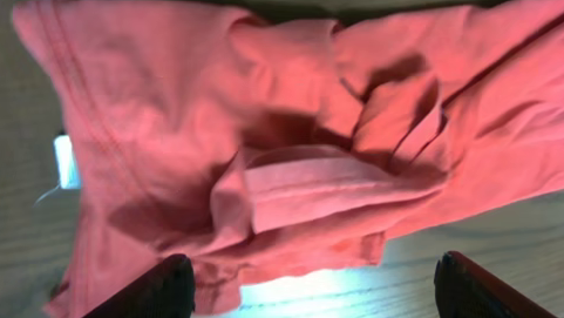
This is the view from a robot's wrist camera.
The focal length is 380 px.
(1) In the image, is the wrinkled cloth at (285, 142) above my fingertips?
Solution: Yes.
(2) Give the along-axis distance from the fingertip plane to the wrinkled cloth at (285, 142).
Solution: The wrinkled cloth at (285, 142) is 15 centimeters ahead.
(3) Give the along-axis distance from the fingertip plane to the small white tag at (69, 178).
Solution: The small white tag at (69, 178) is 12 centimeters ahead.
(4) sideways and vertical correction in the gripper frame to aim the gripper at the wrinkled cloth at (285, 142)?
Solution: Aligning the claw with the wrinkled cloth at (285, 142) in the end effector's frame takes 2 centimeters to the left and 4 centimeters down.
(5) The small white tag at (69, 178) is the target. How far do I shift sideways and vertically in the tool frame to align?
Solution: Aligning the claw with the small white tag at (69, 178) in the gripper's own frame takes 15 centimeters to the left and 5 centimeters down.
